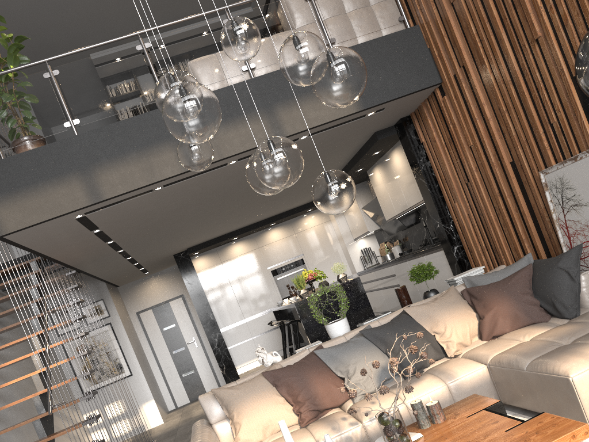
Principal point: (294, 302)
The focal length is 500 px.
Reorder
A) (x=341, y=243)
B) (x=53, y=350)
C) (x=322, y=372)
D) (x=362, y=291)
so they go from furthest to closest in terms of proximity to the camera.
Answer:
(x=341, y=243) > (x=53, y=350) > (x=362, y=291) > (x=322, y=372)

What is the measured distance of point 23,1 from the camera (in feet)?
20.8

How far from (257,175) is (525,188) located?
3047 millimetres

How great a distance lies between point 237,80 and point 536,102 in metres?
2.59

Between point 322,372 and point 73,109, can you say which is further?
point 73,109

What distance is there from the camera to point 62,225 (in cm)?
458

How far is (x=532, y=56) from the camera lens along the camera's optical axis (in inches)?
149

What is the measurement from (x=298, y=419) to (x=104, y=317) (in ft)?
19.6

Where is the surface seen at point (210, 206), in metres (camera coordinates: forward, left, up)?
(6.23, 1.04, 1.19)

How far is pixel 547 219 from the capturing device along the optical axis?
429 cm

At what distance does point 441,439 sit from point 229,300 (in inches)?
276

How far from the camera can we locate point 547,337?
3332 mm

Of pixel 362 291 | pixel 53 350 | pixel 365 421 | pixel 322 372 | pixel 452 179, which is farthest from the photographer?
pixel 53 350

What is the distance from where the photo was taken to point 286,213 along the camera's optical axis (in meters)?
8.97

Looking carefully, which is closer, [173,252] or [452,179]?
[452,179]

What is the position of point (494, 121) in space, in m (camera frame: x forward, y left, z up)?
(4.45, -1.77, 1.61)

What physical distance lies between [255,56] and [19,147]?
2.30 metres

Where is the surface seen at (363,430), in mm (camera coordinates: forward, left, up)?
(3323, -454, -839)

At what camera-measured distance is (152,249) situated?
24.4 ft

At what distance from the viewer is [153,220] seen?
572cm

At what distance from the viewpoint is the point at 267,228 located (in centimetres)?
936

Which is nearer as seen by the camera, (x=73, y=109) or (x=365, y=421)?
(x=365, y=421)

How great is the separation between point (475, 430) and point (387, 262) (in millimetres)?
5417
